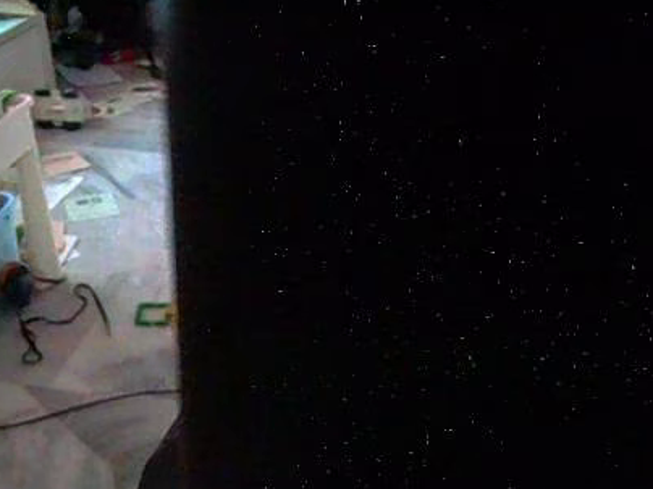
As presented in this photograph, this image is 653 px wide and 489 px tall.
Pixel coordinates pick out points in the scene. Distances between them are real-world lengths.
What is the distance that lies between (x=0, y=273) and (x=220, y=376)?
137.7 centimetres

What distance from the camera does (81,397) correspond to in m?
1.085

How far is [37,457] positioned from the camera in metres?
0.969

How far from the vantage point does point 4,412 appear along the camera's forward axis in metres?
1.037

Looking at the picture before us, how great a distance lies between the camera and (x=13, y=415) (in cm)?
103.6

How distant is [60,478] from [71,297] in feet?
1.518

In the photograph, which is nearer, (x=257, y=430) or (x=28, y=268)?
(x=257, y=430)

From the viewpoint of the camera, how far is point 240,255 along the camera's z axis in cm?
5.6

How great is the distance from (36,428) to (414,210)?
1.118 meters

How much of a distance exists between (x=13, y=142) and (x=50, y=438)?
20.32 inches

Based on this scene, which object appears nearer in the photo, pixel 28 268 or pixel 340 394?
pixel 340 394

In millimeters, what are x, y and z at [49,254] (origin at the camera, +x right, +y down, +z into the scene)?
(-569, 19, 1314)

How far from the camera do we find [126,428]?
3.413 ft

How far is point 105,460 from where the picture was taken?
97.9 cm

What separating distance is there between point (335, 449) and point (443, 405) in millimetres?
10

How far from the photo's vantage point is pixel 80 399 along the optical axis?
108.1 centimetres

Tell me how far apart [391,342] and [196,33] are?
0.030 metres

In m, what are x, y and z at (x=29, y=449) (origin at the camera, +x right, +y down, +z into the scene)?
(-0.464, 0.321, 0.979)

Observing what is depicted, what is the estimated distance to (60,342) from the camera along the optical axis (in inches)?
47.18

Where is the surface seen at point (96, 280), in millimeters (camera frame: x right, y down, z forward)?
(-492, 76, 1373)
